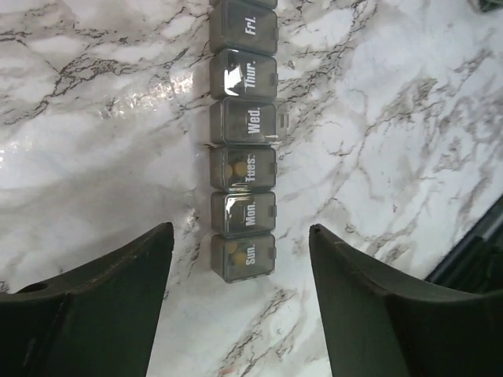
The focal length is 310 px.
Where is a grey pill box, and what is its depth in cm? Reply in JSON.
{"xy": [241, 25], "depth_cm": 17.9}
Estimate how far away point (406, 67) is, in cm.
30.7
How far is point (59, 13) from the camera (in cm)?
15.2
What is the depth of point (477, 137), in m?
0.401
